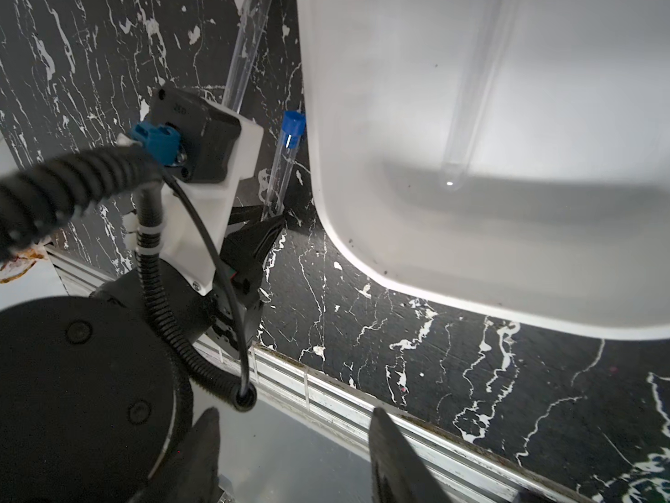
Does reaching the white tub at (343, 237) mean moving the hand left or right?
To reach the white tub at (343, 237), the hand has to go right.
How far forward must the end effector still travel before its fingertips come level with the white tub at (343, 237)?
Along the tool axis, the white tub at (343, 237) sits beyond the tool tip by 3.5 in.
